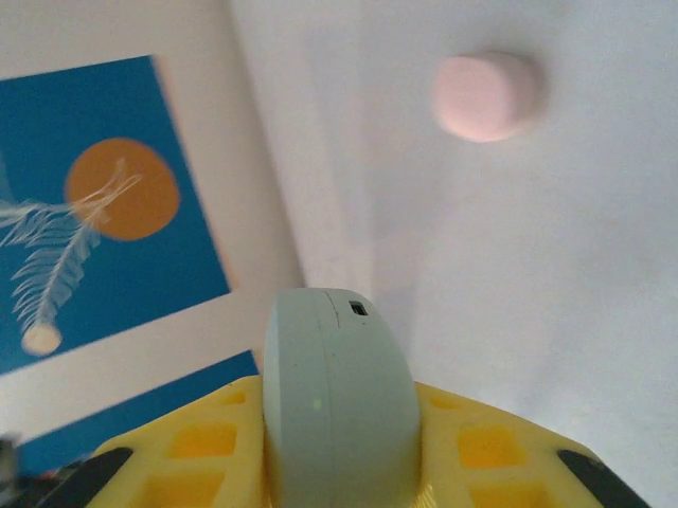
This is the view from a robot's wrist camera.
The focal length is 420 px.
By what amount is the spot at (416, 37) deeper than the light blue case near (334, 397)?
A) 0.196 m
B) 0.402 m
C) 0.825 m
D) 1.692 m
A)
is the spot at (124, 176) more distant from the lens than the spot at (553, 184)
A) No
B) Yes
B)
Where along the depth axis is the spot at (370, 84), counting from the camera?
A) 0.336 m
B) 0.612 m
A)
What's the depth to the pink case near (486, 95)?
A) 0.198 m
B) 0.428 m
A)
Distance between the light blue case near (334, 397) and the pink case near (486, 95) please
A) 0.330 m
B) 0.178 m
B)
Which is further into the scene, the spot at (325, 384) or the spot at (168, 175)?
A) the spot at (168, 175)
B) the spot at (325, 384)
A)
